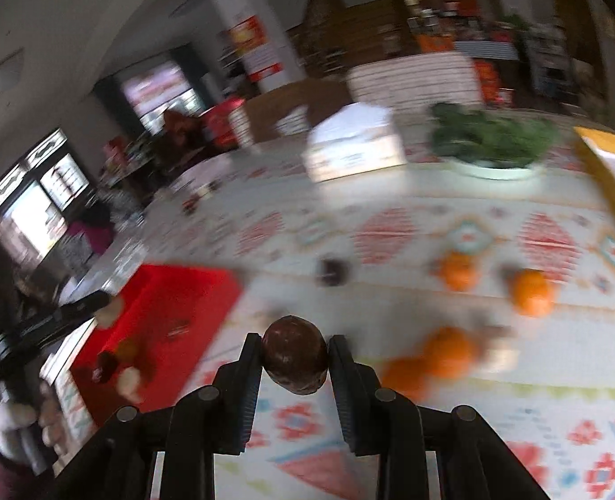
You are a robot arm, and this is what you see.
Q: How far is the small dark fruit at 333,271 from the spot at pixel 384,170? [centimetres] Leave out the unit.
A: 22.2
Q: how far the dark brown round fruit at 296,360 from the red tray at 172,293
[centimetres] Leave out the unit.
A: 32.0
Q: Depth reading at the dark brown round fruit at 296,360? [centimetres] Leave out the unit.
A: 10.0
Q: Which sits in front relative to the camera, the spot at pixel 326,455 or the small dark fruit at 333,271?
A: spot at pixel 326,455
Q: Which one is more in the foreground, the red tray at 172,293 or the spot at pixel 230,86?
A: red tray at 172,293
